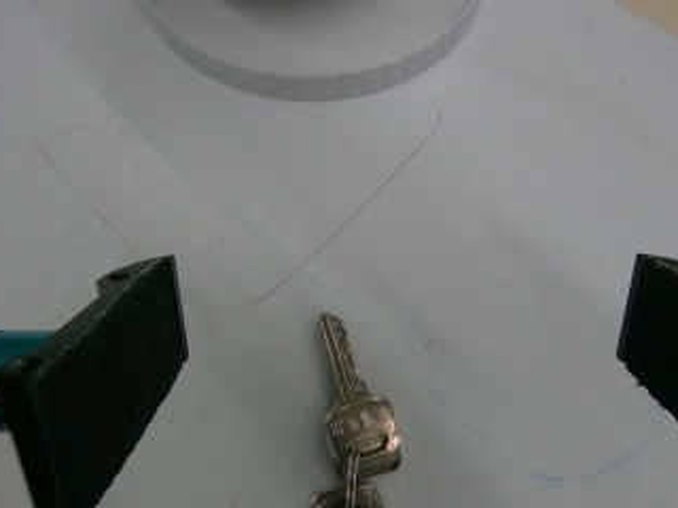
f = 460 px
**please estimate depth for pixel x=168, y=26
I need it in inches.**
Depth: 8 inches.

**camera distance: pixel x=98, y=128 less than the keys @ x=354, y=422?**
no

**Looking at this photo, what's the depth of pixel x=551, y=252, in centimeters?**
Roughly 18 centimeters from the viewpoint.

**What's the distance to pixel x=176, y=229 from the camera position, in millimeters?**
It's 185 millimeters away.

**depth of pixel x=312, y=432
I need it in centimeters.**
Looks like 16 centimeters.

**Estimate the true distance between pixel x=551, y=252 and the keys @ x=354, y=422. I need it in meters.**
~0.10 meters

